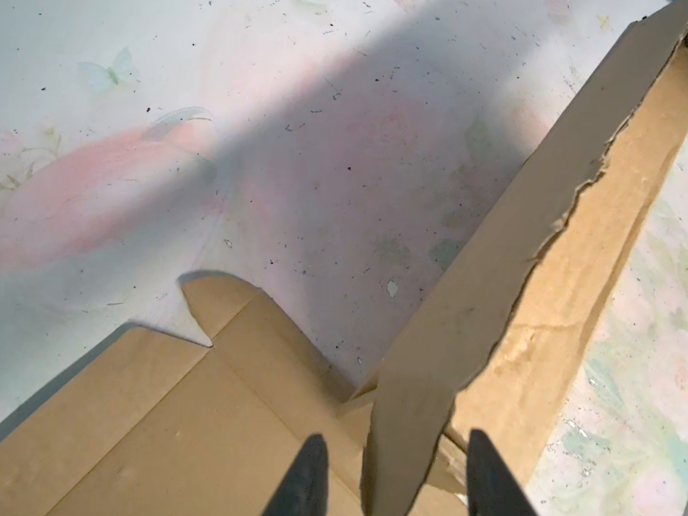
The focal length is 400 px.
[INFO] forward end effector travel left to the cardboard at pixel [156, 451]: 11.5 cm
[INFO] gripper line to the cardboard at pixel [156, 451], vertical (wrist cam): 16.1 cm down
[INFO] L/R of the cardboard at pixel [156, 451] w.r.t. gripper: left
